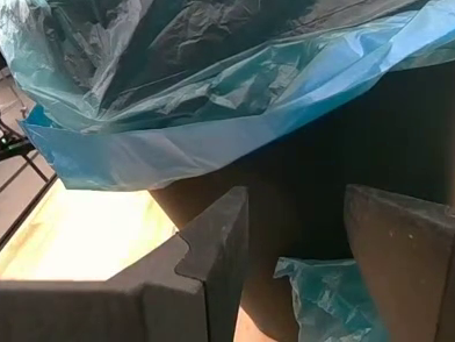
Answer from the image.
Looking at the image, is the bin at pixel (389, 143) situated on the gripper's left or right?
right
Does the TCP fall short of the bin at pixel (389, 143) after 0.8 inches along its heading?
yes
